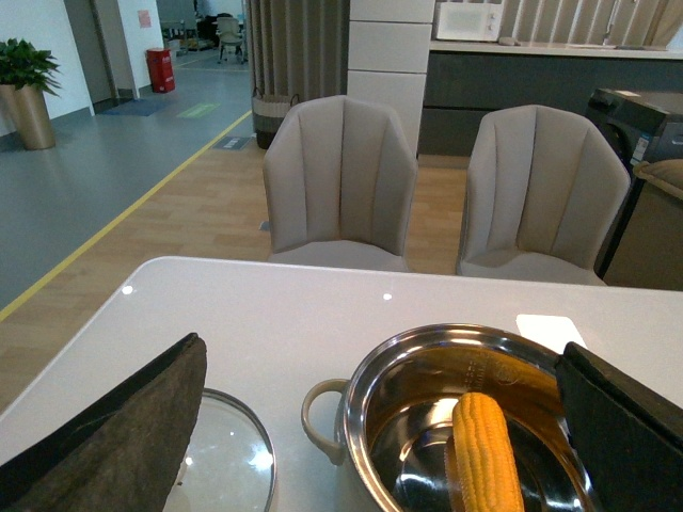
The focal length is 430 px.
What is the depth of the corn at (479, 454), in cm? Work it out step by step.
Physical span: about 4.6 cm
Edge pixels: (456, 459), (512, 448)
Span in pixels = sqrt((512 - 456)^2 + (459 - 448)^2) = 57 px
Distance from the camera = focal length * physical span / span in pixels = 430 * 4.6 / 57 = 34.7 cm
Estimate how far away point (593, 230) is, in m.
1.274
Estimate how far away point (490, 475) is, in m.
0.315
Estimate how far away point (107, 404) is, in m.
0.073
